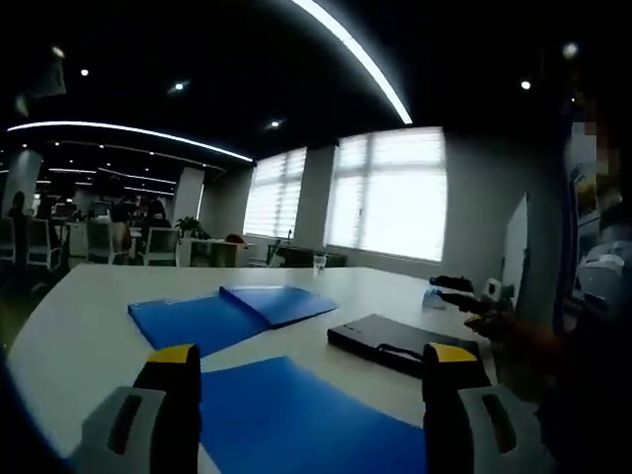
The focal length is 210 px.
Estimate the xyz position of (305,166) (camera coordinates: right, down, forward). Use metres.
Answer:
(-0.157, -1.590, 3.687)

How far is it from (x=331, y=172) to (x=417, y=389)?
336.2 cm

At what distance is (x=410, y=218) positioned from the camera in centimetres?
236.3

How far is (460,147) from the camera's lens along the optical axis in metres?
1.849

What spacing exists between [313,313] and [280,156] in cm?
443.9

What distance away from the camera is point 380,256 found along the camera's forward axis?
263.2cm

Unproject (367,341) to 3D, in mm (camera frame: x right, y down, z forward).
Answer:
(106, 177, 375)

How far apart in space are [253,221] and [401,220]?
11.415ft

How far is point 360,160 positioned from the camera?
2.874m

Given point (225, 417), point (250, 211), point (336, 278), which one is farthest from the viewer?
point (250, 211)

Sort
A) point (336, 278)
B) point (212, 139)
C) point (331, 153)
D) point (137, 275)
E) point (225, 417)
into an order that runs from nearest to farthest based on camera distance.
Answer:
point (225, 417), point (137, 275), point (336, 278), point (331, 153), point (212, 139)

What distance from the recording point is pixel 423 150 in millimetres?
2208

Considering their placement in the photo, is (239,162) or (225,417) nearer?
(225,417)

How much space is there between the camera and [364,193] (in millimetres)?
2821

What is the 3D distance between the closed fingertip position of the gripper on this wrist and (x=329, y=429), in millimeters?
159

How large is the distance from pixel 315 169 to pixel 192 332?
356.8 centimetres

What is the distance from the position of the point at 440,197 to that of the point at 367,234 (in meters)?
1.112

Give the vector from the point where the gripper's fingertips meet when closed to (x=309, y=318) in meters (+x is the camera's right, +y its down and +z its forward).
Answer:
(-0.009, 0.131, 0.418)

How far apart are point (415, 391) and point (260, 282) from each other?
29.10 inches

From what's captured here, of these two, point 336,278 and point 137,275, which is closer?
point 137,275

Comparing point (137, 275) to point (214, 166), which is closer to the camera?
point (137, 275)

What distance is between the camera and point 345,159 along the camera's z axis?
3.077 m

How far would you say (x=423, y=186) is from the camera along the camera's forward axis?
2.240 m

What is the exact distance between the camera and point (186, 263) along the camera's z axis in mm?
2821

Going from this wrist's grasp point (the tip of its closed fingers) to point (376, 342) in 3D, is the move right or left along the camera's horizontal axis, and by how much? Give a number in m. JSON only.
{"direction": "right", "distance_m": 0.128}

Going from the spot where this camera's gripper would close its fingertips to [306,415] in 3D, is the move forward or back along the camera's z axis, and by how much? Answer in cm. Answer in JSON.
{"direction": "forward", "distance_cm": 6.9}

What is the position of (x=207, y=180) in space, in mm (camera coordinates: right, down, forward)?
(-3950, -2642, 6732)
